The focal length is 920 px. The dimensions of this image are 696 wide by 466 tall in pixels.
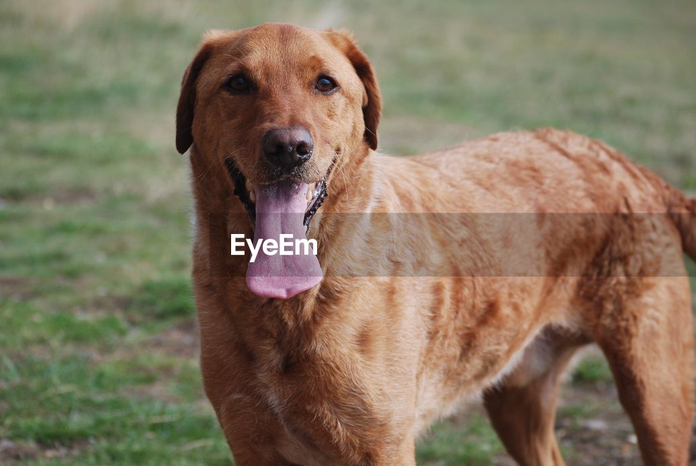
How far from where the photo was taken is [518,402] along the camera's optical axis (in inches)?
176

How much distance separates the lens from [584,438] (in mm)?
5301

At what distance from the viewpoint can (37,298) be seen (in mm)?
6465

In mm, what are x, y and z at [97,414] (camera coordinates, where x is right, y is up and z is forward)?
(-1371, -991, 5013)

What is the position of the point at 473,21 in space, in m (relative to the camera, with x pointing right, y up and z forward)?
(2.62, 4.40, 19.29)

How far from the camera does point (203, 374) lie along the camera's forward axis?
129 inches

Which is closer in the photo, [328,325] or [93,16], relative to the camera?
[328,325]

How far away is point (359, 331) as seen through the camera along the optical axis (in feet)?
10.4

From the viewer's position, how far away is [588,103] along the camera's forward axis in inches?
510

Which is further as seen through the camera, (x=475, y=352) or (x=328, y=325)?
(x=475, y=352)

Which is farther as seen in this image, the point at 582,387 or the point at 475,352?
the point at 582,387

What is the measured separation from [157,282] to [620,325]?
375 centimetres

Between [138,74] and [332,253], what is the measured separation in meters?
9.86

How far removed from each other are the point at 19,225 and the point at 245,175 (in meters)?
5.35

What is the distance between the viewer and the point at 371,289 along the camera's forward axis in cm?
324

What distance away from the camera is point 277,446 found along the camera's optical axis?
10.6 ft

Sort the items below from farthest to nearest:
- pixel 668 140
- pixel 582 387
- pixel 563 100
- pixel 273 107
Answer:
1. pixel 563 100
2. pixel 668 140
3. pixel 582 387
4. pixel 273 107

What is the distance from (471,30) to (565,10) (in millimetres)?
4197

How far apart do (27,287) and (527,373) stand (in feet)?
12.7

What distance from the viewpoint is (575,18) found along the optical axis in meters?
20.4

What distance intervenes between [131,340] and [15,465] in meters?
1.69

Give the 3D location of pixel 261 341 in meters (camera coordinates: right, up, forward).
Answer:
(-0.30, -0.37, 3.15)

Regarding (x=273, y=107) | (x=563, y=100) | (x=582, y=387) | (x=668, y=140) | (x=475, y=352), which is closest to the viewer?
(x=273, y=107)
